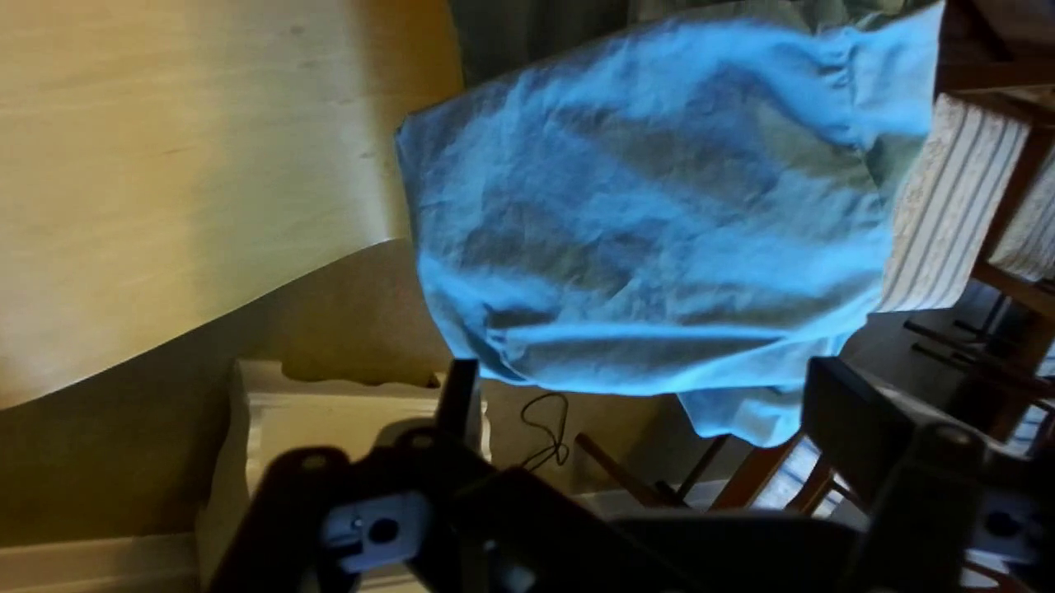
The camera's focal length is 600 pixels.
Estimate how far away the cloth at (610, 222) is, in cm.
31.8
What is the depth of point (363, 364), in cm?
113.1
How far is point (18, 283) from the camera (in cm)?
43.7
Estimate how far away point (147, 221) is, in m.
0.474
